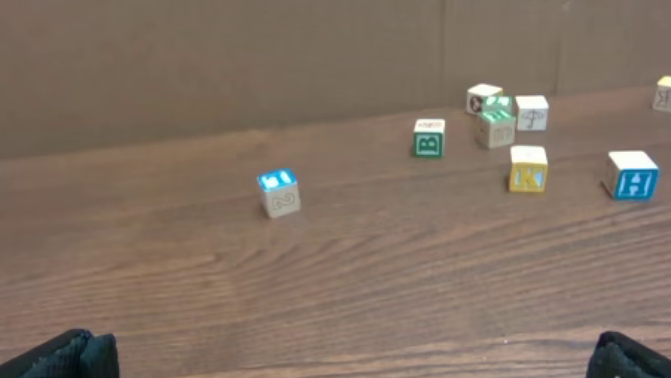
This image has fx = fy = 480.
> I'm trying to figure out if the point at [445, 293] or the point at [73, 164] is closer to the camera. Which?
the point at [445, 293]
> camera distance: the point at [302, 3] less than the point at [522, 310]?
no
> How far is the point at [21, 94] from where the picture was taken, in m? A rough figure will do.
around 0.63 m
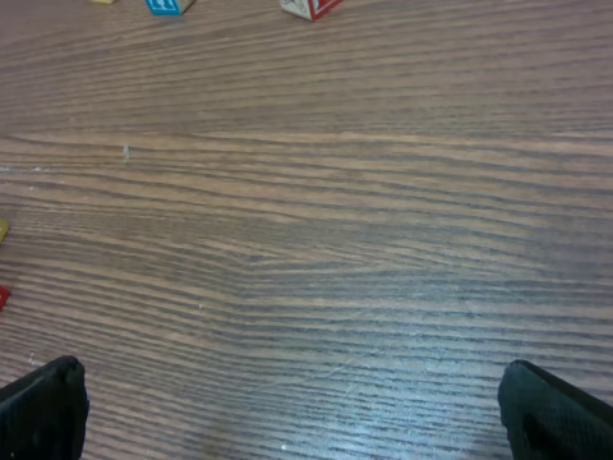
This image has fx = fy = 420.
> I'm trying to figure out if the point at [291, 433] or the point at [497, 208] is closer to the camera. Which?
the point at [291, 433]
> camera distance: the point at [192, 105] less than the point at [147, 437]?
no
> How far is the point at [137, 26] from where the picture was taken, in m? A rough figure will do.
around 0.31 m
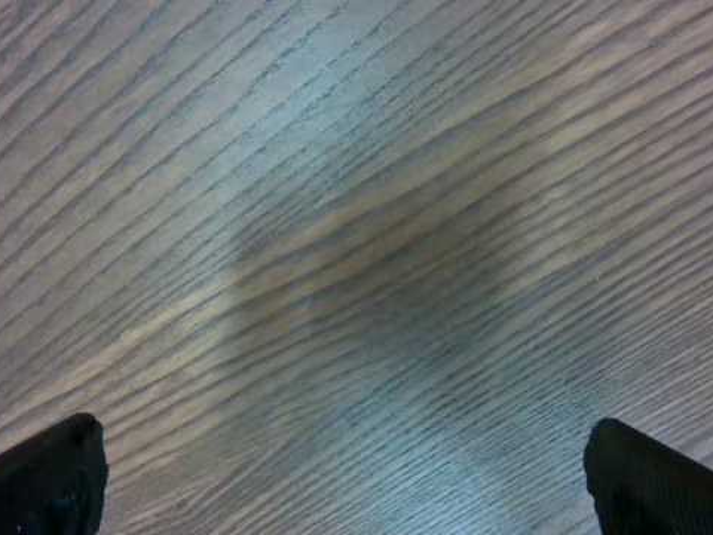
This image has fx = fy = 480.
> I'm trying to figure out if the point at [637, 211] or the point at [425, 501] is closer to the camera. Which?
the point at [637, 211]
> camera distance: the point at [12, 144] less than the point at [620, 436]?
no
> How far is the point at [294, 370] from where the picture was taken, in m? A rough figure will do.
around 0.19 m
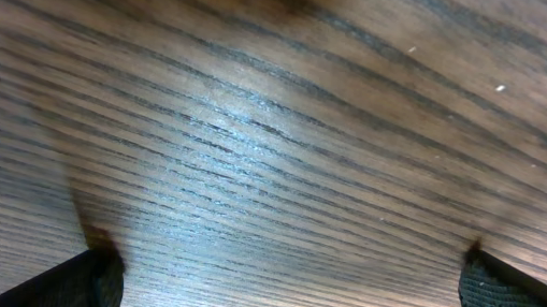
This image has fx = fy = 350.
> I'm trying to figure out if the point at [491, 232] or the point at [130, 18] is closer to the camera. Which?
the point at [130, 18]
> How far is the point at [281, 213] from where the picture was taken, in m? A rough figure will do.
around 0.08 m
